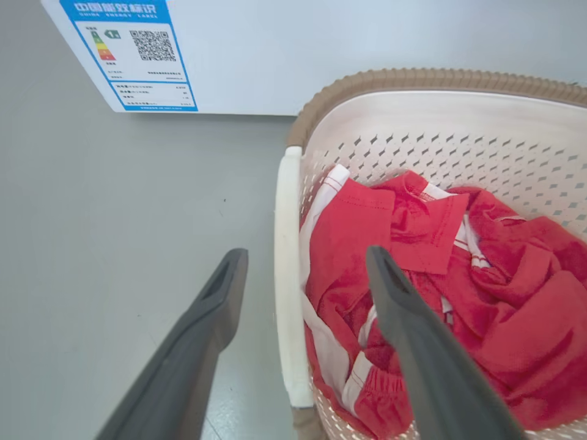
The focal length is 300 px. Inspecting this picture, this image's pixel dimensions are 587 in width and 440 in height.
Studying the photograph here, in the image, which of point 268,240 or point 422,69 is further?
point 268,240

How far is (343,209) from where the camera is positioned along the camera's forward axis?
23.4cm

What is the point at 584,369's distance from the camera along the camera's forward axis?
0.192m

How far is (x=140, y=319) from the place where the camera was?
0.233 metres

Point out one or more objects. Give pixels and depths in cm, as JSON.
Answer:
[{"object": "washing machine", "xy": [349, 49], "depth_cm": 22.6}]

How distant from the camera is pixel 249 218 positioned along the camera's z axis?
0.271m

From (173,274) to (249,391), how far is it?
109mm

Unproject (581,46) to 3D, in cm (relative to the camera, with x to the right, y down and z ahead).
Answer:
(22.6, -13.8, 21.8)

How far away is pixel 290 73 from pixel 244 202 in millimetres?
114

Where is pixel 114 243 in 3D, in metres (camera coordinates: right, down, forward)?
(-0.144, 0.019, 0.249)

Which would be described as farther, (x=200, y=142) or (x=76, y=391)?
(x=200, y=142)

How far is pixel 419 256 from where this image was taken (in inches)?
9.22

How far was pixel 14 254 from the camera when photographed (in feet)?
0.778

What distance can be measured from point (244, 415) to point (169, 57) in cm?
27.4

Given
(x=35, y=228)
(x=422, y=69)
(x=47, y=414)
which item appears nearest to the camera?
(x=422, y=69)

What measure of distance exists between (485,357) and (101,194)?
1.084 feet

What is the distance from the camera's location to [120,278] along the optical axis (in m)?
0.241

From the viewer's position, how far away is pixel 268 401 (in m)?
0.223
